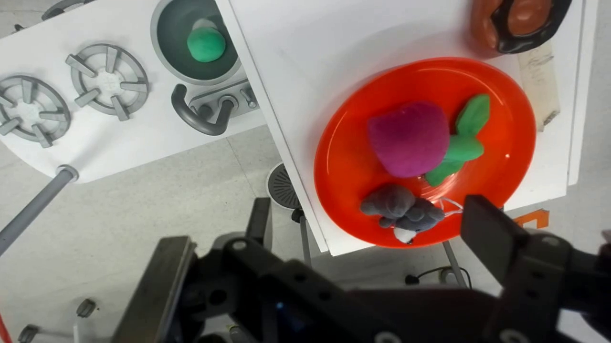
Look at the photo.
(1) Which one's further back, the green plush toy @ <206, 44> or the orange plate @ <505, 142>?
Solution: the green plush toy
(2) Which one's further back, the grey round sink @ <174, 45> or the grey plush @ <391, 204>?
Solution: the grey round sink
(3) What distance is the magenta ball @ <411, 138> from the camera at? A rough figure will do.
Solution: approx. 25 cm
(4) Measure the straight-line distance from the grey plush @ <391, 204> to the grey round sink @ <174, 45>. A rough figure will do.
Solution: approx. 51 cm
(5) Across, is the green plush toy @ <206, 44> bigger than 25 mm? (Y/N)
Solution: Y
